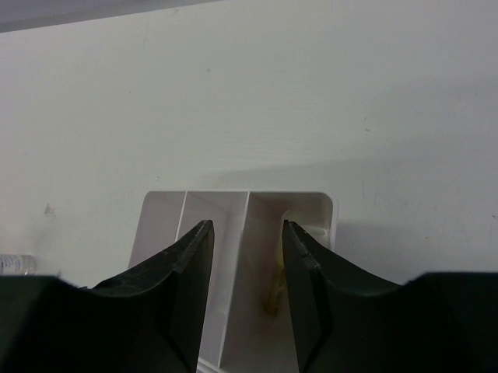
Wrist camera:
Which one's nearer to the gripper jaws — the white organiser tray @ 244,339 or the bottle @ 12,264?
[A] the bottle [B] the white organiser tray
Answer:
B
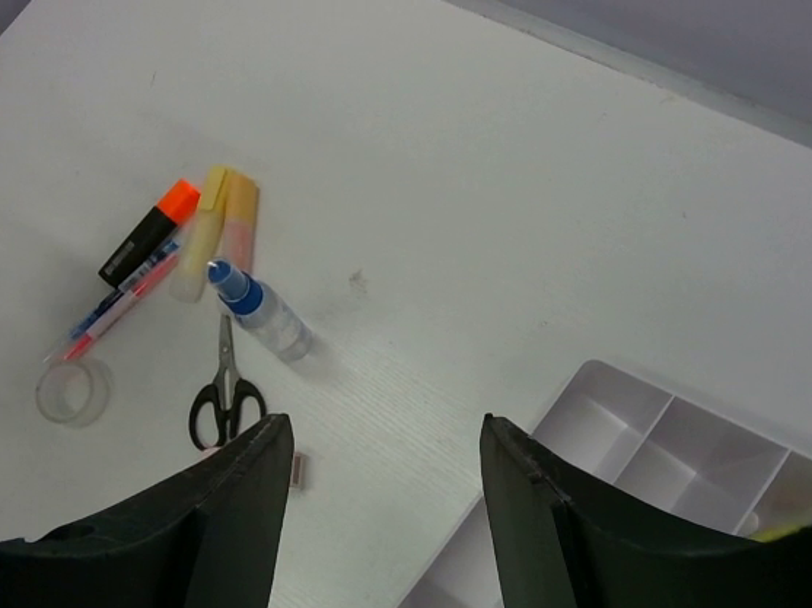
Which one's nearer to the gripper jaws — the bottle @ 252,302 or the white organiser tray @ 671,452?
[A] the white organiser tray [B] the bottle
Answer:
B
